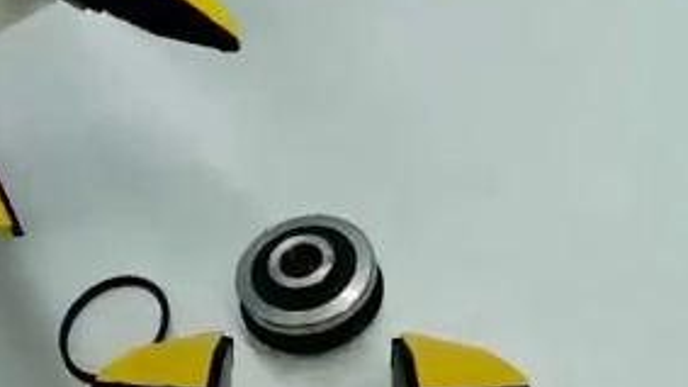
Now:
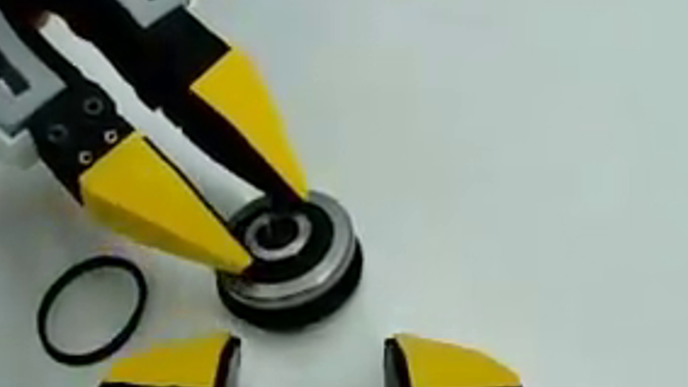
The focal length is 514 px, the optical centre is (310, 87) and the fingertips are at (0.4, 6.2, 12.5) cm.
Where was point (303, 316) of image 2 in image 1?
[325, 342]
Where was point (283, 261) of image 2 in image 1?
[306, 289]
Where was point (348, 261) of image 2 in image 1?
[371, 289]
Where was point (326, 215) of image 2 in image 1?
[349, 243]
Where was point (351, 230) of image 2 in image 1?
[372, 257]
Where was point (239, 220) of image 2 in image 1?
[262, 244]
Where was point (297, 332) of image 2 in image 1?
[318, 356]
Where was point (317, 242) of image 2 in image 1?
[340, 270]
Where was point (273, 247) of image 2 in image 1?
[297, 274]
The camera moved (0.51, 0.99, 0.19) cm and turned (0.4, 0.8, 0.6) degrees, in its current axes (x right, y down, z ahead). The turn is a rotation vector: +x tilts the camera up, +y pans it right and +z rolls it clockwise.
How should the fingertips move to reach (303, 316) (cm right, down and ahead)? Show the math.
Match in image 1: (325, 342)
Lens distortion: too large to triangulate
Depth by eye ≈ 13.2 cm
Right of the camera ≈ -0.2 cm
Down from the camera ≈ 6.3 cm
From the fingertips = (right, down, depth) - fingertips = (-0.2, 6.3, 13.2) - (0.4, 6.2, 12.5) = (-0.6, 0.1, 0.7) cm
Is that point where the fingertips would close? maybe
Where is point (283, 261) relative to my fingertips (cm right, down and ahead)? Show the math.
Match in image 1: (306, 289)
Lens distortion: too large to triangulate
Depth by eye ≈ 13.4 cm
Right of the camera ≈ -0.7 cm
Down from the camera ≈ 4.7 cm
From the fingertips = (right, down, depth) - fingertips = (-0.7, 4.7, 13.4) - (0.4, 6.2, 12.5) = (-1.1, -1.5, 0.9) cm
Is that point where the fingertips would close? maybe
